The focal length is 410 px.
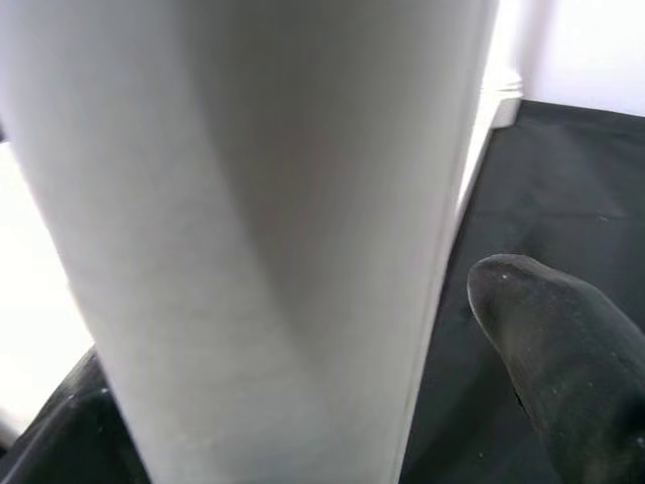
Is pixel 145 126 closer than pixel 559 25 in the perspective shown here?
Yes

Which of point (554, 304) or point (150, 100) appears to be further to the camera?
point (554, 304)

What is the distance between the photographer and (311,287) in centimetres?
5.8

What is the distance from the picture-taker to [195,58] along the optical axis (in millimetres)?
45

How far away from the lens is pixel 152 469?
0.07 m

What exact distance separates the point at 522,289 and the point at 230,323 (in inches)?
2.22

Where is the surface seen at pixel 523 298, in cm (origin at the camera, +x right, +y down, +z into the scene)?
(3.9, 1.2, 7.8)

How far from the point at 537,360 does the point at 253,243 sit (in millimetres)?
52

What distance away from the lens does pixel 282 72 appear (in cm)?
4.6

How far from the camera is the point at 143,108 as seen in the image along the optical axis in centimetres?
4.6

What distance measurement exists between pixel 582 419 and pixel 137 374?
68 mm

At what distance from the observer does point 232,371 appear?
6.2 cm

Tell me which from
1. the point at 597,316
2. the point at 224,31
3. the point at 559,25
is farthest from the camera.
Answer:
the point at 559,25

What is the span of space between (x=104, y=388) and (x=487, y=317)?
0.07 m

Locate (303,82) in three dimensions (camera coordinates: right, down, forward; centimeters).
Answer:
(-0.2, -1.8, 4.7)

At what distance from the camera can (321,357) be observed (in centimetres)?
6.2

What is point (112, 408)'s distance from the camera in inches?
2.52
